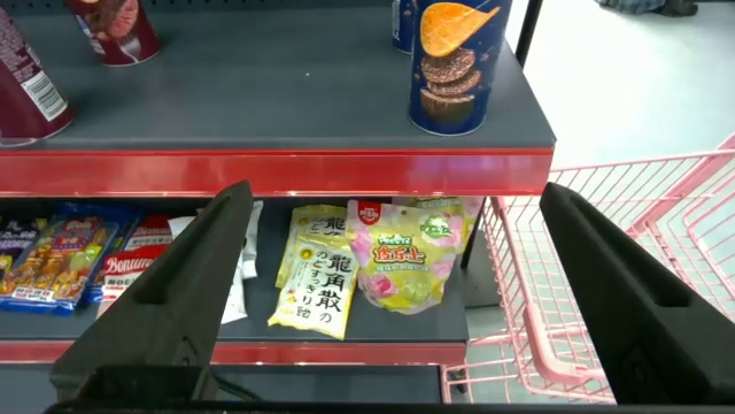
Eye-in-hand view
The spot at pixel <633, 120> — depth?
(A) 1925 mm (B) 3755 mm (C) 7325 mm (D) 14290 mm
(A) 1925 mm

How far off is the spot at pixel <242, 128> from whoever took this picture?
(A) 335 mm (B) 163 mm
(A) 335 mm

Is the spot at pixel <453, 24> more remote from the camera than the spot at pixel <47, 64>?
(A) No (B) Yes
(A) No

